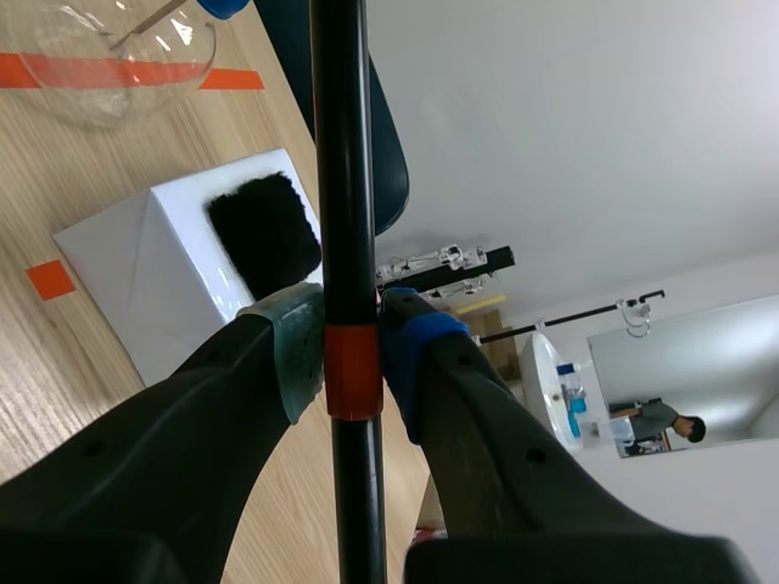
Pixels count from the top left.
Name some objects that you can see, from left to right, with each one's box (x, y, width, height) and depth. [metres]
- clear glass bowl: [6, 0, 209, 127], 0.290 m
- white box: [55, 150, 266, 236], 0.250 m
- black fuzzy patch: [206, 173, 115, 128], 0.304 m
- dark chair: [254, 0, 155, 235], 0.608 m
- white sink: [520, 332, 63, 122], 2.235 m
- wall mirror: [588, 296, 191, 161], 2.222 m

